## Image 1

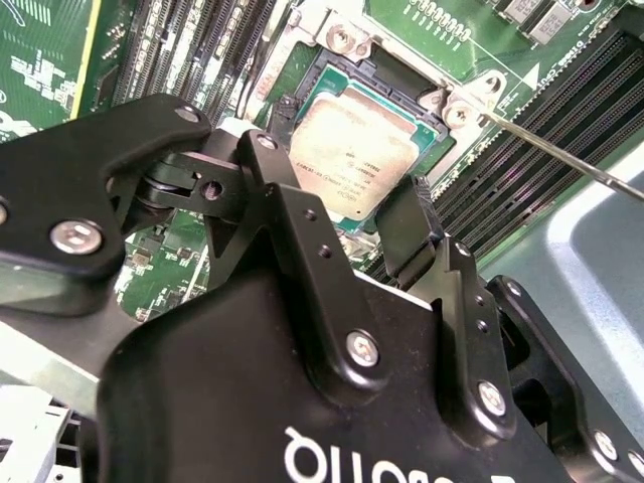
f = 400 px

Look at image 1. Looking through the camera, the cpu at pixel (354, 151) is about 136 mm away.
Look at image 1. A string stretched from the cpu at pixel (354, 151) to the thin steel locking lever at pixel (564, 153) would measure 62 mm.
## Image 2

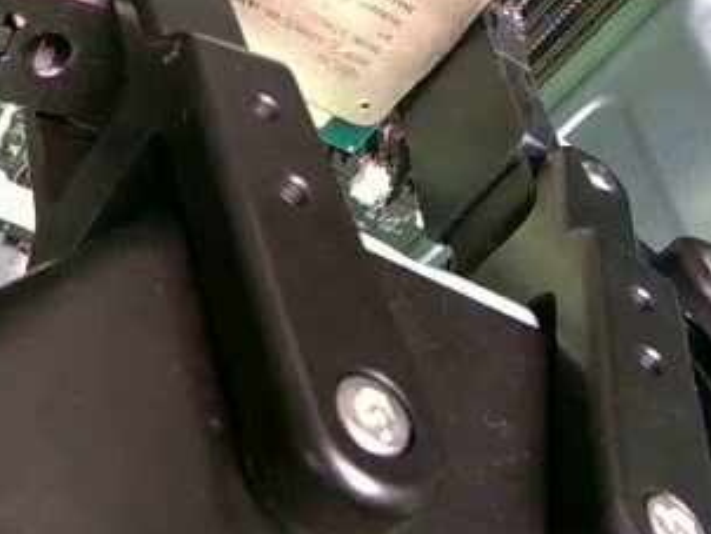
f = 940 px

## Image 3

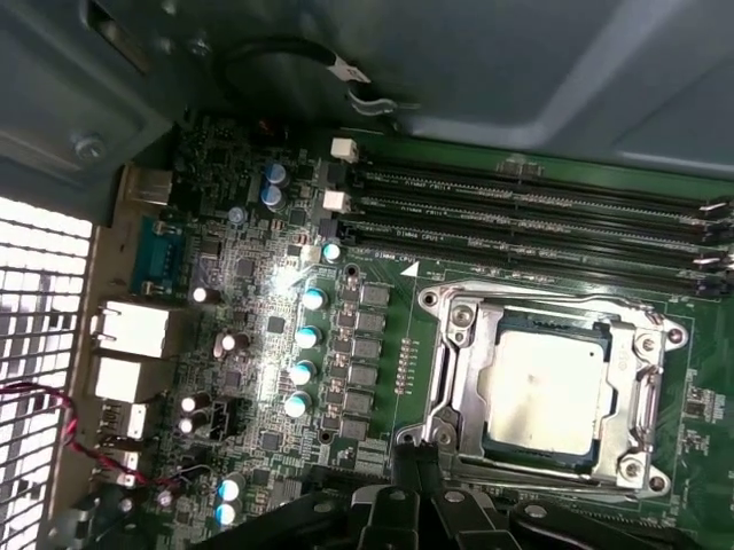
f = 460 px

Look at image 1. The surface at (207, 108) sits 133 mm from the camera.
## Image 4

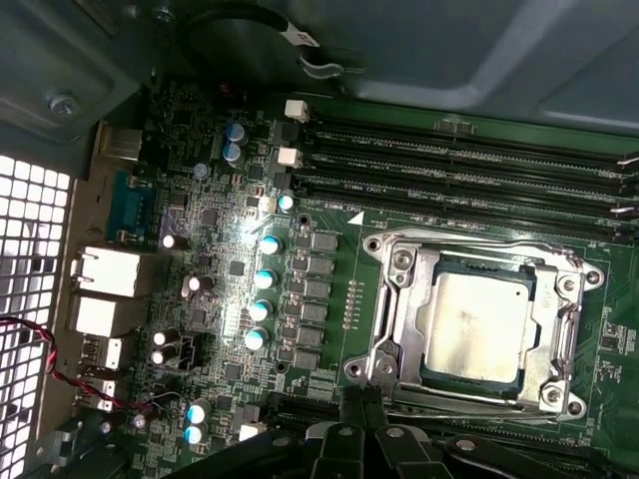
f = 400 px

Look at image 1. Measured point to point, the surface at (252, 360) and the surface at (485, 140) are 119 mm apart.
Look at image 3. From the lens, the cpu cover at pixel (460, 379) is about 170 mm away.
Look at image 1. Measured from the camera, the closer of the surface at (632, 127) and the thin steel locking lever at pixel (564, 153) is the thin steel locking lever at pixel (564, 153).
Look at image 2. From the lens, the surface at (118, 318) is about 71 mm away.
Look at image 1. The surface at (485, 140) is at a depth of 142 mm.
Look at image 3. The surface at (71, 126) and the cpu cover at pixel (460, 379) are 145 mm apart.
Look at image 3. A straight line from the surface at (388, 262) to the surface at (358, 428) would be 65 mm long.
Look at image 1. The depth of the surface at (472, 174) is 150 mm.
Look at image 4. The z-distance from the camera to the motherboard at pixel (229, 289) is 178 mm.
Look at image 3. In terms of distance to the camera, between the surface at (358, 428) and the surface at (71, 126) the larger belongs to the surface at (358, 428).
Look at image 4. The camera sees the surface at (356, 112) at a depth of 175 mm.
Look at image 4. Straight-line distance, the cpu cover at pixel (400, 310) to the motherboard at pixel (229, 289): 76 mm.
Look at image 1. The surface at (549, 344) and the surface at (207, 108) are 126 mm apart.
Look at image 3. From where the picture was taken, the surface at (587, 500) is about 169 mm away.
